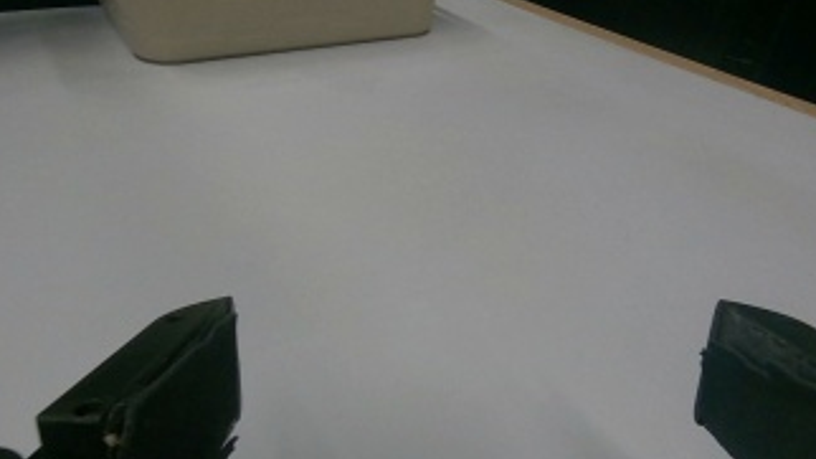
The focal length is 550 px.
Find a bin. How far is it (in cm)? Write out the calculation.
Pixel: (267, 24)
Endpoints: (117, 27), (429, 27)
Apparent size = 429 - 117 = 312 px
Physical size ≈ 23.7 cm
Distance from the camera = focal length * physical size / apparent size = 550 * 23.7 / 312 = 41.8 cm
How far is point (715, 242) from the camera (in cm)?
26.1
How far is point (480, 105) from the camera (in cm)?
36.9
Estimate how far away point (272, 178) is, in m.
0.28
